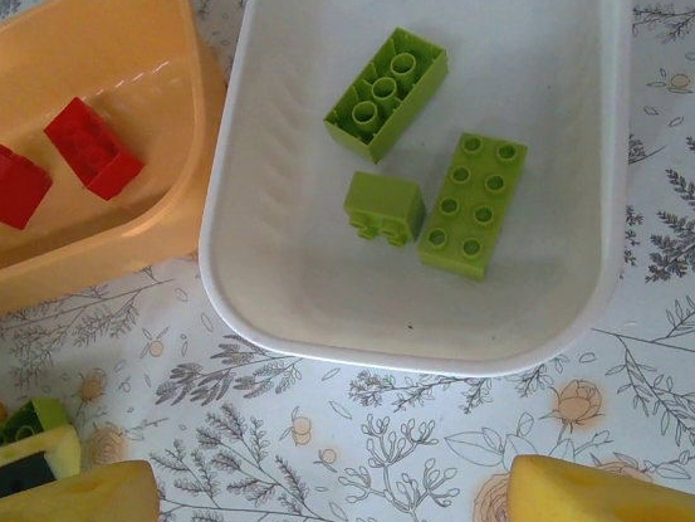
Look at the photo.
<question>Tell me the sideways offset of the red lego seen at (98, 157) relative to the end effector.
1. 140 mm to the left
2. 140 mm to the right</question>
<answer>1. 140 mm to the left</answer>
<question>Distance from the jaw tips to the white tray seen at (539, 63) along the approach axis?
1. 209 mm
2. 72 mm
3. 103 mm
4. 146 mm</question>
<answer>1. 209 mm</answer>
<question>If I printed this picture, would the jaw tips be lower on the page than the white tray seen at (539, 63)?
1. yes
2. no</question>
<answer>1. yes</answer>
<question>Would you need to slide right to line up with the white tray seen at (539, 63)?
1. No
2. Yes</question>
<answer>2. Yes</answer>
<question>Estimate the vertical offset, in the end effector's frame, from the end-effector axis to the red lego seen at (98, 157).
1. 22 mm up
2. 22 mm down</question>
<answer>1. 22 mm up</answer>
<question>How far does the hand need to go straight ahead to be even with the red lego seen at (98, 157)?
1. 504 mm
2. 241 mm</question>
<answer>2. 241 mm</answer>
